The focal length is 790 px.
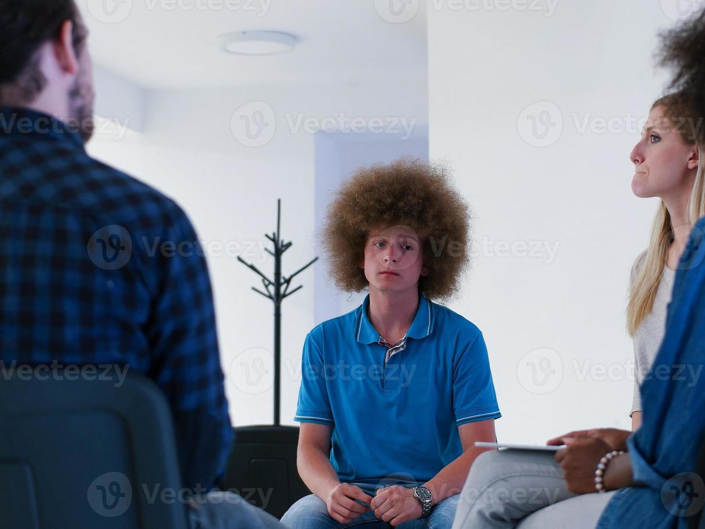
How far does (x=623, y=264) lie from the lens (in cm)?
345

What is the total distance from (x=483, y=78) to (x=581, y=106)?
1.60ft

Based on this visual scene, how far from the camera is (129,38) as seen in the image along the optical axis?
520 cm

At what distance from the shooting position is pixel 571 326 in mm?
3541

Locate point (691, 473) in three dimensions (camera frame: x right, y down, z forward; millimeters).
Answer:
(437, 269, 998)

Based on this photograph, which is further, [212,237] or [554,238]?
[212,237]

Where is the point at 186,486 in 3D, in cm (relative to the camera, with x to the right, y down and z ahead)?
(-22, 30, 108)

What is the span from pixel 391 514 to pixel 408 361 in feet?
1.48

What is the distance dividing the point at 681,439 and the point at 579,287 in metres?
2.60

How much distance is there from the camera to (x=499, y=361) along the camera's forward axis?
12.1ft

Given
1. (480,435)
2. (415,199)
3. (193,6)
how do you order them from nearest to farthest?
(480,435) → (415,199) → (193,6)

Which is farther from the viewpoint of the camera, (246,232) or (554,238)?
(246,232)

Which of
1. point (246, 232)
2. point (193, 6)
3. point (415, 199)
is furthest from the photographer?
point (246, 232)

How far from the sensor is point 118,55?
18.5 ft

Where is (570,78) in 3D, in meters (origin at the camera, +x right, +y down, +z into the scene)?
(0.99, -0.84, 3.54)

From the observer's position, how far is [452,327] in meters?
2.24

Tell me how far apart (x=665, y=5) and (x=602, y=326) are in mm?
1423

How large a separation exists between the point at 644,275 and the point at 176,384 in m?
1.49

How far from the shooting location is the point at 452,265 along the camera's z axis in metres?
2.59

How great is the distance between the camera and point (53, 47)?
1109mm

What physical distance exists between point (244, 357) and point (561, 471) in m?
5.22

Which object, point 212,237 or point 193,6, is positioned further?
point 212,237

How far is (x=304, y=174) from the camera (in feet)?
20.6
